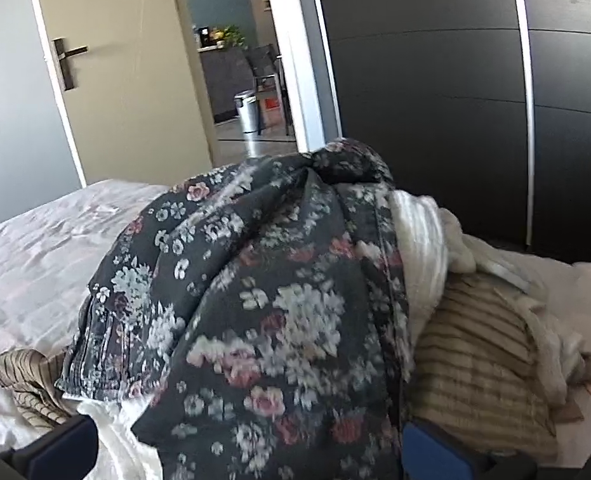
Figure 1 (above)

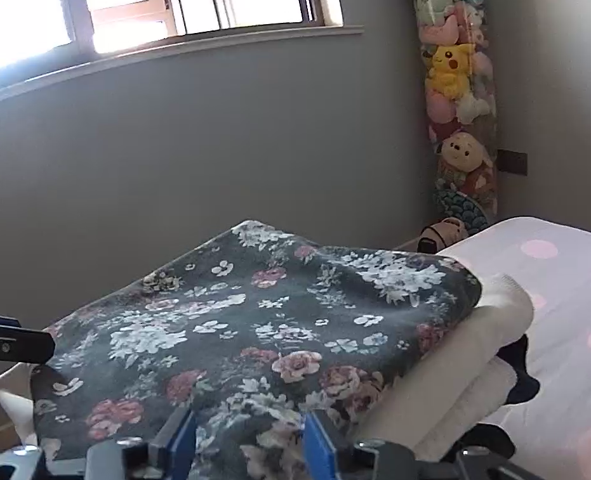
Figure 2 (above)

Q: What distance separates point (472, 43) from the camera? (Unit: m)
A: 1.48 meters
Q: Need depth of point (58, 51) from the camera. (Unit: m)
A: 1.07 meters
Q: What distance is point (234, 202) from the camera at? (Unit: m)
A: 1.40 meters
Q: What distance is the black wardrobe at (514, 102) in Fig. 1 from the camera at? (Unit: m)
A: 1.38 meters
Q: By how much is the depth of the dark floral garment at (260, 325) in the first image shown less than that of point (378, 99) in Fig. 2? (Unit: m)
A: 1.31 meters
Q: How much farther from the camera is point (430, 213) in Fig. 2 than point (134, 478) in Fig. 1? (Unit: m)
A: 1.57 meters
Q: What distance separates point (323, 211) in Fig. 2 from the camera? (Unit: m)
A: 1.60 meters
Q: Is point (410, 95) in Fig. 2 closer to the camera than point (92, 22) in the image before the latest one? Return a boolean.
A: True
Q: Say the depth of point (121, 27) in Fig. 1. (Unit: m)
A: 2.07 meters
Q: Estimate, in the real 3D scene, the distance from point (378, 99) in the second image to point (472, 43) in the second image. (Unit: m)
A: 0.40 meters
